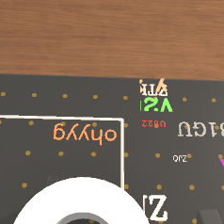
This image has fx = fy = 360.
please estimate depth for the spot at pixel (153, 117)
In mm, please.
207mm
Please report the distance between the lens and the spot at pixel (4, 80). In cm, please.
21.3cm
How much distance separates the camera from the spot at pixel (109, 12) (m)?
1.212m
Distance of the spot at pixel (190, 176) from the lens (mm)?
193mm
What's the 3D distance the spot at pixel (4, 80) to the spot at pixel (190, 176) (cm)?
12.0cm
